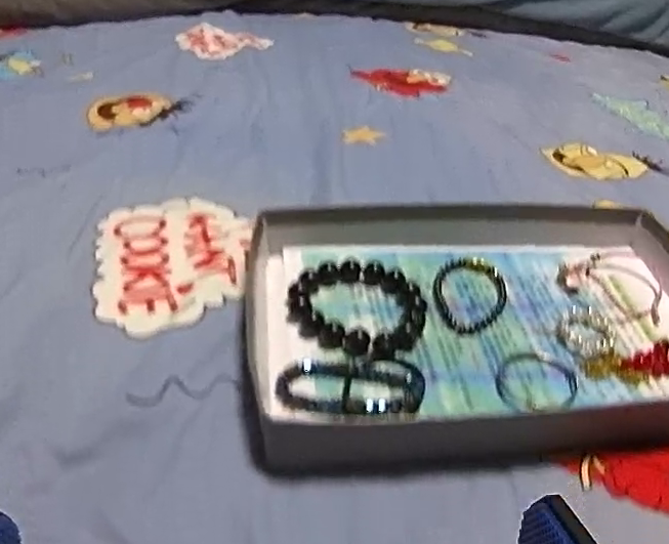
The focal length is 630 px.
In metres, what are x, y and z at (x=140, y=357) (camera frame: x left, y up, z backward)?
(0.105, -0.046, -0.330)

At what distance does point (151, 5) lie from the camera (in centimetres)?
101.4

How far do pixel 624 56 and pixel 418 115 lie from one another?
670 mm

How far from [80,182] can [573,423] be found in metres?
0.421

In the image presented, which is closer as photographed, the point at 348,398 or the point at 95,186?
the point at 348,398

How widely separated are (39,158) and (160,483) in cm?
39.7

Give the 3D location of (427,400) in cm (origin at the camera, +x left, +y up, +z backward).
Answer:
(-4.9, -6.6, -32.2)

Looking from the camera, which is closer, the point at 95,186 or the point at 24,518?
the point at 24,518

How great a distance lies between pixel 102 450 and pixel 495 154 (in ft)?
1.558

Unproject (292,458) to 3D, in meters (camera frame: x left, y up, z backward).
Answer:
(0.018, -0.084, -0.275)

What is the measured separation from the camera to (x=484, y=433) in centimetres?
27.7

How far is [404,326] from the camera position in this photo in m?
0.359

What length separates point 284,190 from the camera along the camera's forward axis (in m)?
0.512

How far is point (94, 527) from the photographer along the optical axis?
0.239 metres

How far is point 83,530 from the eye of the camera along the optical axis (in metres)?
0.236

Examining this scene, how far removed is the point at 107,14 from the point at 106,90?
1.315 feet

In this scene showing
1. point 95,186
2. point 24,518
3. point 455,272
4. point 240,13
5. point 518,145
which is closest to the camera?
point 24,518

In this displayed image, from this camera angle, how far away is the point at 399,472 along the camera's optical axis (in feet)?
0.922

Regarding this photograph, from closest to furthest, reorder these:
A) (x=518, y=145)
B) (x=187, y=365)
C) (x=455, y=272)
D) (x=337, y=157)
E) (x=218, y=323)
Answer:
(x=187, y=365), (x=218, y=323), (x=455, y=272), (x=337, y=157), (x=518, y=145)

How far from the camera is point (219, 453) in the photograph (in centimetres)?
28.1

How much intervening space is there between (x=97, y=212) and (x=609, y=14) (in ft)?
3.669

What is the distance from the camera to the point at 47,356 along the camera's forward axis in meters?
0.323

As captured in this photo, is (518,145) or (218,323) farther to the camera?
(518,145)
